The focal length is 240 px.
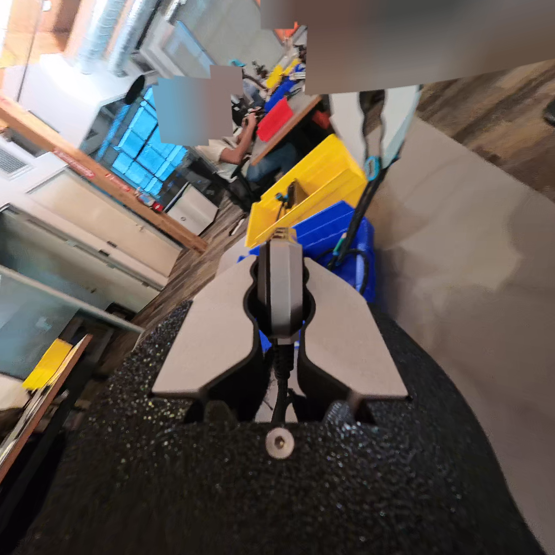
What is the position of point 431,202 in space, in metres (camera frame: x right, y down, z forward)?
(0.252, -0.123, 0.389)

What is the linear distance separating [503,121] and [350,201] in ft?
4.822

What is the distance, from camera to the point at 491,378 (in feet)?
0.748

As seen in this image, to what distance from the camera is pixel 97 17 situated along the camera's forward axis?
10.673 ft

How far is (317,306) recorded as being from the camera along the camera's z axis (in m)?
0.092

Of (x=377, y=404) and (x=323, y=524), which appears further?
(x=377, y=404)

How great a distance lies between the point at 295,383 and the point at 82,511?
36.9 cm

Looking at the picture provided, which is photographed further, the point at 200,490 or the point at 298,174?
the point at 298,174

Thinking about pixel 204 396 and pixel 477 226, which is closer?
pixel 204 396

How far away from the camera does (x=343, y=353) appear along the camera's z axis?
2.89 inches

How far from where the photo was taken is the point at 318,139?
2.115 meters

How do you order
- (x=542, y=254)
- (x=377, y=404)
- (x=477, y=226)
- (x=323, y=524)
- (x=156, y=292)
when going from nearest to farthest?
(x=323, y=524), (x=377, y=404), (x=542, y=254), (x=477, y=226), (x=156, y=292)

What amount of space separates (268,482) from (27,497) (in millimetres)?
1799

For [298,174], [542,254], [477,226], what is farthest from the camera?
[298,174]

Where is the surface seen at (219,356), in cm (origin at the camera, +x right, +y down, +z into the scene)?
(-1.8, 2.4, 7.2)

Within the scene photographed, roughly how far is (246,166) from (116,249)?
3396 mm

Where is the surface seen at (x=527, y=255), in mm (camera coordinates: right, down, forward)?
(273, -24, 261)

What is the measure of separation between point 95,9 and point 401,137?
5264mm

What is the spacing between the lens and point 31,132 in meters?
2.754

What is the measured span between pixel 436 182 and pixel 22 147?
5907 millimetres

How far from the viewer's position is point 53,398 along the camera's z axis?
47.47 inches

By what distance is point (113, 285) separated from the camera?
446.4 centimetres

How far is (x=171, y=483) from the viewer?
0.044 metres
